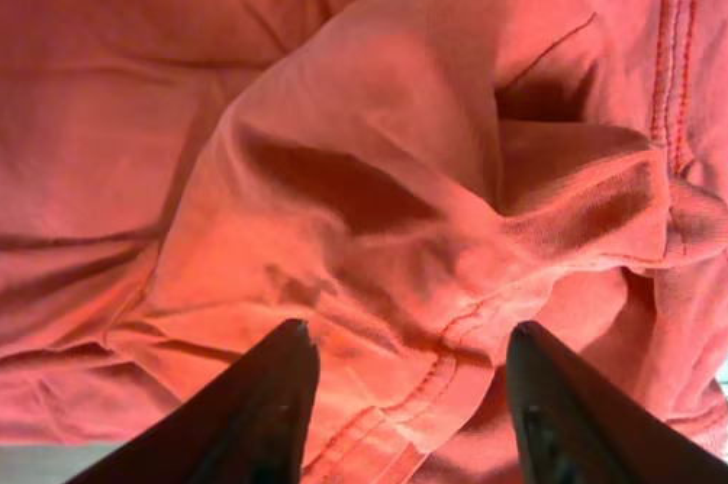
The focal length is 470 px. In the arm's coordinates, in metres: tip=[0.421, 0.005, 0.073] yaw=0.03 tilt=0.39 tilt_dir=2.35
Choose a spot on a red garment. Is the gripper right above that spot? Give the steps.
Red garment: at (457, 181)
Going straight down, the gripper lands at: (438, 345)
Offset right in the picture ~ 0.005 m
Offset up in the picture ~ 0.043 m
Picture right, in the arm's axes = (cos(yaw), sin(yaw)) = (cos(0.03), sin(0.03)) = (1.000, 0.030)
Picture up, in the arm's axes = (-sin(yaw), cos(yaw)) = (-0.030, 1.000)
Move = offset right * picture right + offset up * picture up = 0.005 * (1.000, 0.030) + 0.043 * (-0.030, 1.000) = (0.004, 0.043) m
New position = tip + move = (0.421, 0.005) + (0.004, 0.043) = (0.425, 0.048) m
Length of the move = sqrt(0.004**2 + 0.043**2) = 0.043 m
Lined up (within 0.02 m)? 0.043 >= 0.02, so no
